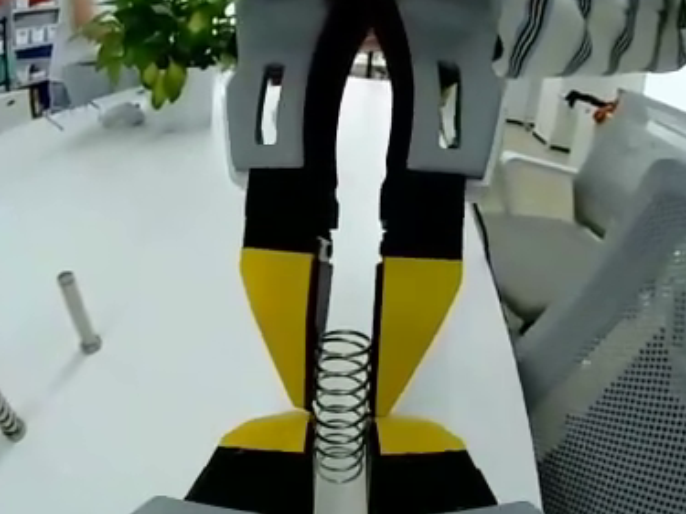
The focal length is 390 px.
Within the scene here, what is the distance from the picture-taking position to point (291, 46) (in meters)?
0.101

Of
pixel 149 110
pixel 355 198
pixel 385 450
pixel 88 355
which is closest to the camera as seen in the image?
pixel 385 450

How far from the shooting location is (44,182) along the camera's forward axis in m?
0.453

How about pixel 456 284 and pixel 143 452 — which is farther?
pixel 143 452

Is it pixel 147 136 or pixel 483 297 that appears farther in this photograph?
pixel 147 136

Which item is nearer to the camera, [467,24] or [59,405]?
[467,24]

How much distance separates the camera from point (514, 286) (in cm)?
79.6

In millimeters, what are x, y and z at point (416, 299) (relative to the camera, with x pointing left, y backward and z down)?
(-19, -97, 11)

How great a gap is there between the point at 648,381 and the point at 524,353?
100 mm

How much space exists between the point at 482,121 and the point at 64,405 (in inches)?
9.91

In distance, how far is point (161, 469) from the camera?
157 mm

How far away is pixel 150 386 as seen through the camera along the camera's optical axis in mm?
201

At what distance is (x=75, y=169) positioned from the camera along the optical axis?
0.504 meters

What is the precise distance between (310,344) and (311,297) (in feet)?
0.043

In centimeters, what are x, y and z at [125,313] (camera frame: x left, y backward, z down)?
(16.0, -25.0, 4.4)

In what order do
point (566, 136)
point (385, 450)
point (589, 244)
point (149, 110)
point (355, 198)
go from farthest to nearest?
point (566, 136) → point (589, 244) → point (149, 110) → point (355, 198) → point (385, 450)

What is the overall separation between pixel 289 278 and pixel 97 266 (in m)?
0.283

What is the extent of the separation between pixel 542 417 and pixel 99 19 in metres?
0.875

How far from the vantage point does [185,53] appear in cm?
59.5

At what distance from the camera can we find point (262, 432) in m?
0.089

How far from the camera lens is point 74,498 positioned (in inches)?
5.04

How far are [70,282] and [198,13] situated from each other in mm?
592

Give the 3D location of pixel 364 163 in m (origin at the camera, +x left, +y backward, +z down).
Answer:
(-0.033, -0.570, -0.140)
